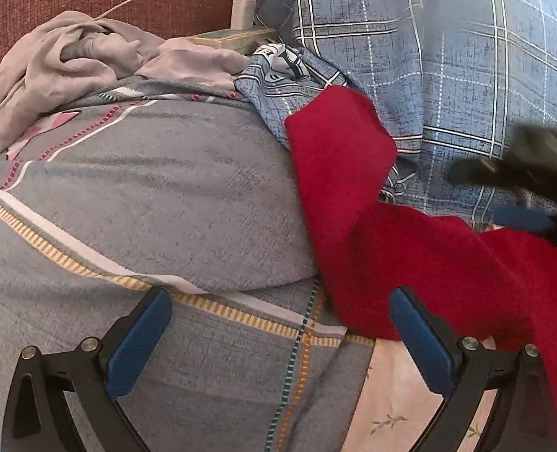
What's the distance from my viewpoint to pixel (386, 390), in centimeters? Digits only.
13.8
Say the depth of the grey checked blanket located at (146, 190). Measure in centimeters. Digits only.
12.5
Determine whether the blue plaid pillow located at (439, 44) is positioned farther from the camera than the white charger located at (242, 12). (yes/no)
No.
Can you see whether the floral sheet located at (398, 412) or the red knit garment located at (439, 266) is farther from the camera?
red knit garment
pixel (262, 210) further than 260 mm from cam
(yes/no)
No.
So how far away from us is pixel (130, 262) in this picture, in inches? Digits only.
4.1
